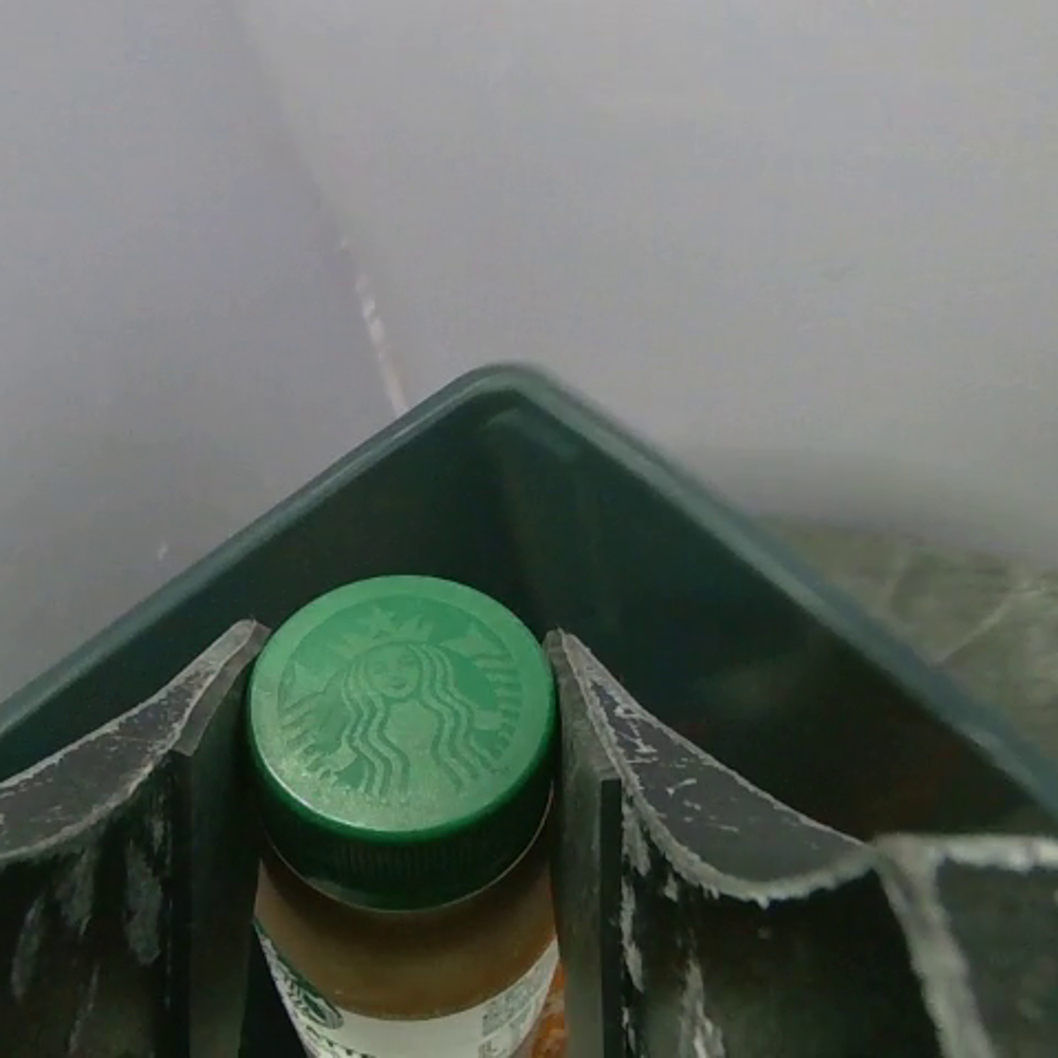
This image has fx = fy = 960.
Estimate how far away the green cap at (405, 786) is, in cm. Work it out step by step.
Actual span ~ 4.1 cm
Edges: (393, 576), (412, 906)
Span in pixels = sqrt((412 - 393)**2 + (906 - 576)**2) = 331 px
Distance = focal length * actual span / span in pixels = 960 * 4.1 / 331 = 11.9 cm
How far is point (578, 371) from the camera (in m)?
0.643
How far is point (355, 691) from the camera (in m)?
0.115
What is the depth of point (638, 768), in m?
0.090
